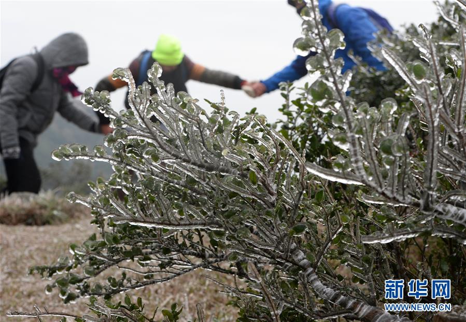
Q: I want to know how far the gray hood is from the camera.
A: 4.16 meters
Q: Depth reading at the pink scarf?
A: 4.16 meters
Q: Any idea how far the person with green beanie near column 170, row 70 is from the spot at column 33, row 89?
A: 0.97 meters
Q: Compare the depth of the person with green beanie near column 170, row 70 and the spot at column 322, row 96. Which is farther?
A: The person with green beanie near column 170, row 70
Q: From the camera, how far is the spot at column 28, row 107?
A: 4.02 meters
